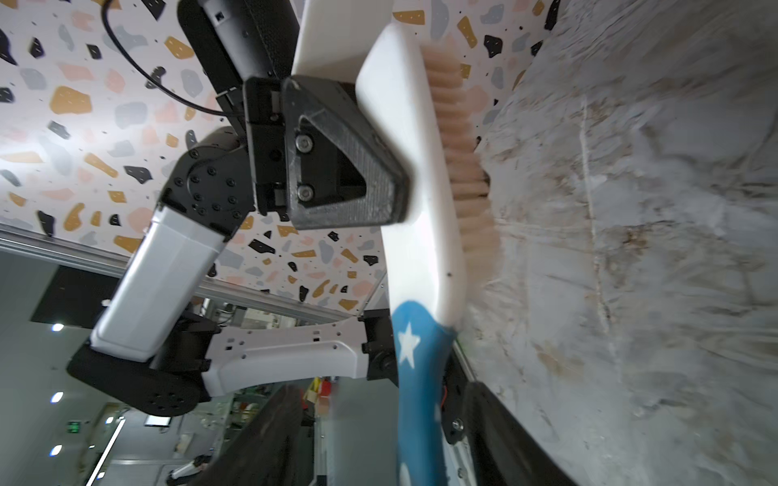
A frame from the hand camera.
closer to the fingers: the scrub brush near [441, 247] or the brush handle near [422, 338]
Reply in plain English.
Nearer: the brush handle
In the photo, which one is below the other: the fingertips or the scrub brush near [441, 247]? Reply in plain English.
In the photo, the fingertips are below the scrub brush near [441, 247].
